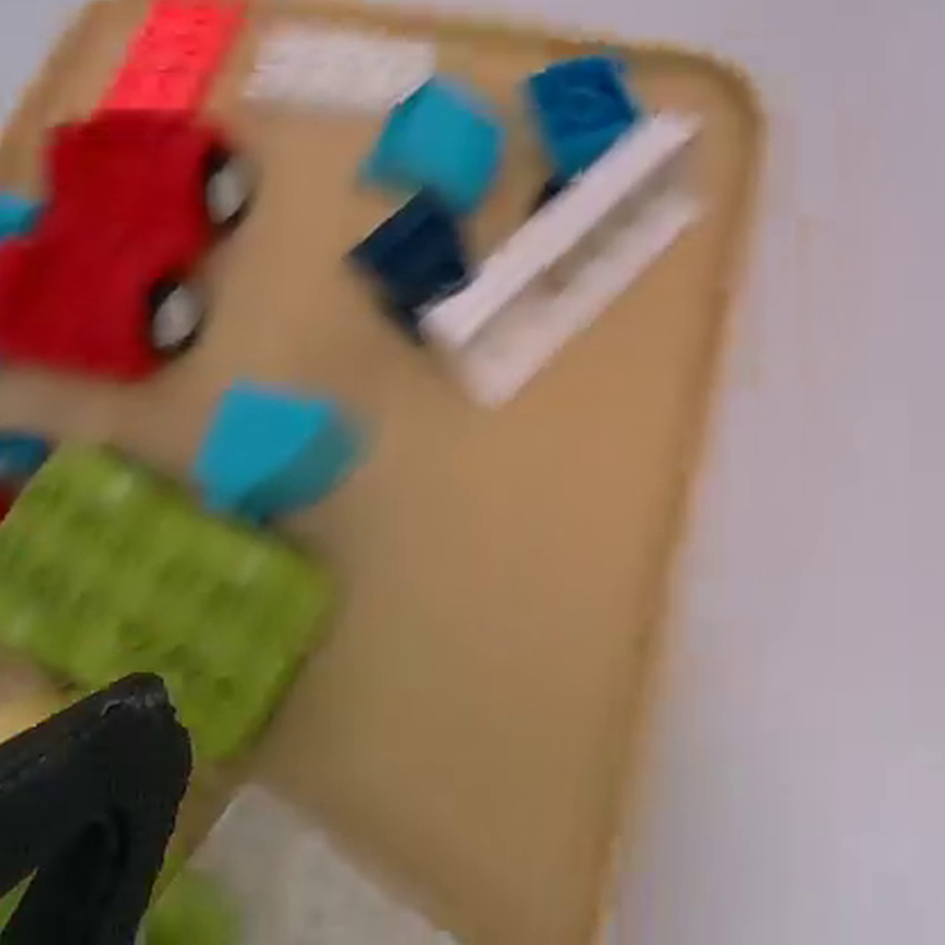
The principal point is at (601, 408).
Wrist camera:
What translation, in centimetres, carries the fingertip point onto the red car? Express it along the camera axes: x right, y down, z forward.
[-15.6, -8.7, 18.4]
